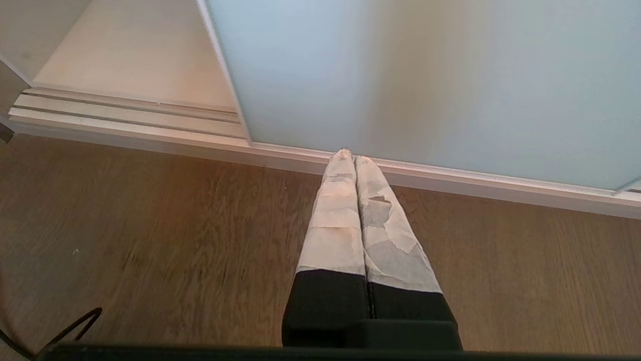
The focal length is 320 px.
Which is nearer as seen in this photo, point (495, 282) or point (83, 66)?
point (495, 282)

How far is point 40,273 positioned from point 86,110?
15.28 inches

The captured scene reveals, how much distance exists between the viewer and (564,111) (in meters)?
0.514

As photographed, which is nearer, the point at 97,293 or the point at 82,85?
the point at 97,293

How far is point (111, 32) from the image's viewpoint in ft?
2.935

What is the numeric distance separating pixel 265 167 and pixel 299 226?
17.7cm

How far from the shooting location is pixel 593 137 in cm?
55.8

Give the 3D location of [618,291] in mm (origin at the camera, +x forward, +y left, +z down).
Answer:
(695, -645, 239)

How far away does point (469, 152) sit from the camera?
0.642 meters

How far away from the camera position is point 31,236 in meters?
0.717

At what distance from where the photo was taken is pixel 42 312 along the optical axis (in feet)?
2.140

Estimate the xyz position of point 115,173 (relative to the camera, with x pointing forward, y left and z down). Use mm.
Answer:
(789, 507, -19)

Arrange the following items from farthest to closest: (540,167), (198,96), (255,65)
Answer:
(198,96) > (540,167) > (255,65)

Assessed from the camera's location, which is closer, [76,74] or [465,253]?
[465,253]

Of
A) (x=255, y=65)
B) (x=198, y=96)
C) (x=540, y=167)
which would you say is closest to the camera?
(x=255, y=65)

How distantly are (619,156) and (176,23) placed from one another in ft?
3.602

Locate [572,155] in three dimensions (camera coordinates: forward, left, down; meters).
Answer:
(0.609, -0.478, -0.050)

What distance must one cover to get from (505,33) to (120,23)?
3.240 ft

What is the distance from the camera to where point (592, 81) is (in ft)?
1.500

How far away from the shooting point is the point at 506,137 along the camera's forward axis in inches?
23.21

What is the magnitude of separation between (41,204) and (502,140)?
101.5cm

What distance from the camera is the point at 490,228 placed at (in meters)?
0.745

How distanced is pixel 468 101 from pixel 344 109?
208 millimetres
